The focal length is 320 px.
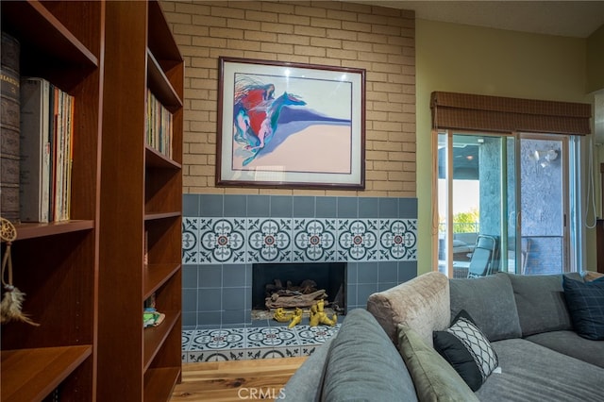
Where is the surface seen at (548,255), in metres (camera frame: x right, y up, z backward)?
(2.68, -0.59, -3.52)

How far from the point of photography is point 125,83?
49.2 inches

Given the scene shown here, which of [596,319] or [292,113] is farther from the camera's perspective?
[292,113]

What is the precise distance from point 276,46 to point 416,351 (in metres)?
2.58

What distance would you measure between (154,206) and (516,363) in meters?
2.14

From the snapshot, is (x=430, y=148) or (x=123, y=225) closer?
(x=123, y=225)

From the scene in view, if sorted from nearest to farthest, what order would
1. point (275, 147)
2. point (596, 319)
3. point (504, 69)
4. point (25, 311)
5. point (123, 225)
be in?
point (25, 311) → point (123, 225) → point (596, 319) → point (275, 147) → point (504, 69)

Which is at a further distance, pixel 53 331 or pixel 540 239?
pixel 540 239

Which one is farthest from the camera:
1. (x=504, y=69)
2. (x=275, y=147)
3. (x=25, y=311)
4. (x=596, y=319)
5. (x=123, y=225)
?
(x=504, y=69)

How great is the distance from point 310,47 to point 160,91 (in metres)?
1.55

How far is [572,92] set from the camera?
3.46 meters

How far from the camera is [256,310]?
2957 mm

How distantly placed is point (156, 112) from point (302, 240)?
1565mm

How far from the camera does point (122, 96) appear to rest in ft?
4.09

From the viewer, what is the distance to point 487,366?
4.79 feet

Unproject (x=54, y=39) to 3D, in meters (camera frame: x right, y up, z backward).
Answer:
(-0.60, 0.39, -0.79)

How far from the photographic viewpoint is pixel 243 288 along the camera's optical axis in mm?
2715

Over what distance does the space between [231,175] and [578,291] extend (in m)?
2.54

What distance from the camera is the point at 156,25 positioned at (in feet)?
5.21

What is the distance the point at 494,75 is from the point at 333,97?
1753 millimetres

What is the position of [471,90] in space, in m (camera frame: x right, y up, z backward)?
(1.68, 1.10, -3.22)

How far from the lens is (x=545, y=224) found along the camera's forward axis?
138 inches

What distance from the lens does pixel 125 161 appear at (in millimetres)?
1240
